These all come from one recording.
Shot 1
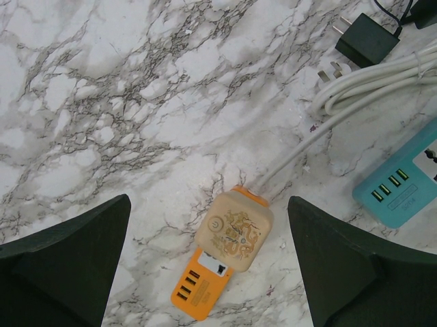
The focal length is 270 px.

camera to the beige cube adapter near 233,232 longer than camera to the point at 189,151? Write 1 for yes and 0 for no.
0
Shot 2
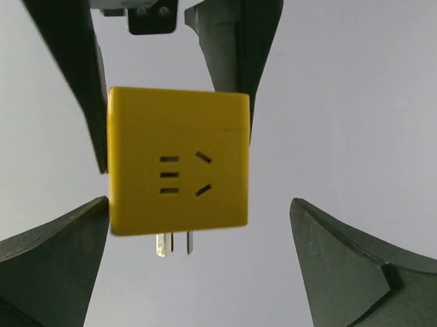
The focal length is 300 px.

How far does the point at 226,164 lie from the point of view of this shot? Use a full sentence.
Looking through the camera, the point at 226,164 is about 11.7 cm away.
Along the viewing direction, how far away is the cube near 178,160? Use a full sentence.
The distance between the lens and the cube near 178,160 is 11.3 cm.
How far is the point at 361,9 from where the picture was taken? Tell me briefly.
The scene depth at the point at 361,9 is 55.8 cm.
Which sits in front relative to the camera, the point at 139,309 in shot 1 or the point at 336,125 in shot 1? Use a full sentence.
Of the point at 139,309 in shot 1 and the point at 336,125 in shot 1, the shallower in depth is the point at 336,125 in shot 1.
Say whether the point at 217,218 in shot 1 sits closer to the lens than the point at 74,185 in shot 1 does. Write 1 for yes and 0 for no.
1
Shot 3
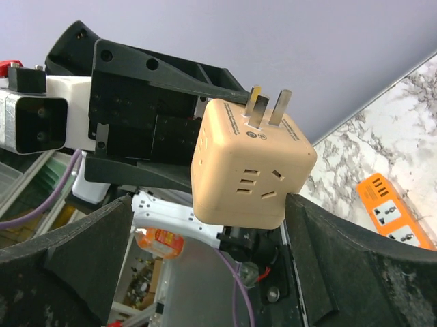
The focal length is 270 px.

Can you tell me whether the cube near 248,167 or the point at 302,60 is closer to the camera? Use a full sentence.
Between the cube near 248,167 and the point at 302,60, the one closer to the camera is the cube near 248,167.
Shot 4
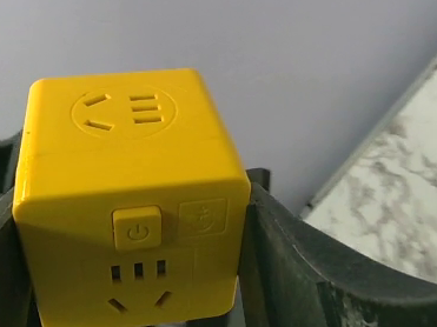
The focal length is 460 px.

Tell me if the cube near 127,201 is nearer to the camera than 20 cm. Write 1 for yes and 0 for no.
1
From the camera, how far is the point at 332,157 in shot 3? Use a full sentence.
The point at 332,157 in shot 3 appears at a camera distance of 60.8 cm.
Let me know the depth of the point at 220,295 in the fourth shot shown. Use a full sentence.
The scene depth at the point at 220,295 in the fourth shot shown is 14.7 cm.
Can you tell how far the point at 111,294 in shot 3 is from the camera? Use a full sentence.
The point at 111,294 in shot 3 appears at a camera distance of 11.5 cm.
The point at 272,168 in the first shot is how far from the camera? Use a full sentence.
From the look of it, the point at 272,168 in the first shot is 31.2 cm from the camera.
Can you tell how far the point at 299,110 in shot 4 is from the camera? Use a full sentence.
Along the camera's viewing axis, the point at 299,110 in shot 4 is 68.6 cm out.
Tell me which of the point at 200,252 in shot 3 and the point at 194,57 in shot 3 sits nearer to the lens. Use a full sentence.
Looking at the point at 200,252 in shot 3 and the point at 194,57 in shot 3, what sits nearer the lens is the point at 194,57 in shot 3.
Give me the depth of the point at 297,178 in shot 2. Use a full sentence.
The point at 297,178 in shot 2 lies at roughly 59.2 cm from the camera.
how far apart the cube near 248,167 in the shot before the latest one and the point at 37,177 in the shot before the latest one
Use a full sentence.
Measured point to point, the cube near 248,167 in the shot before the latest one and the point at 37,177 in the shot before the latest one are 256.7 cm apart.
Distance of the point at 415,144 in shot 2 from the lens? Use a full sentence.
The estimated depth of the point at 415,144 in shot 2 from the camera is 55.4 cm.
